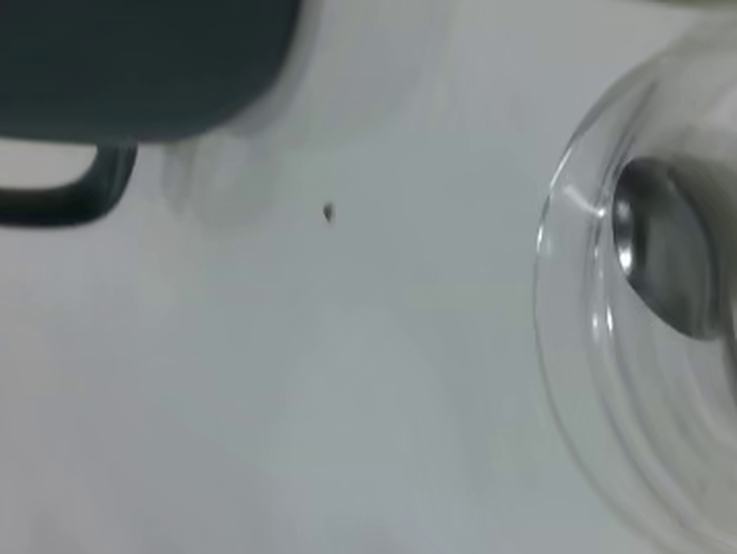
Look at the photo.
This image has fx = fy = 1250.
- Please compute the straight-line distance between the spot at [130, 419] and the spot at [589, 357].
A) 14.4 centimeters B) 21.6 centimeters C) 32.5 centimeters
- B
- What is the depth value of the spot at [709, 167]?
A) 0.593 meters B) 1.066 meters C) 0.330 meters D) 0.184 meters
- D
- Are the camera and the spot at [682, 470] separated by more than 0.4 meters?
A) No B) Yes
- A
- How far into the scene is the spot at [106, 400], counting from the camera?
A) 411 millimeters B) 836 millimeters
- A
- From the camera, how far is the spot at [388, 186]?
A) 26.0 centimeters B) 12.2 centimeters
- A
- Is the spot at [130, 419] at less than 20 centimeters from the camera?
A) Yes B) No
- B
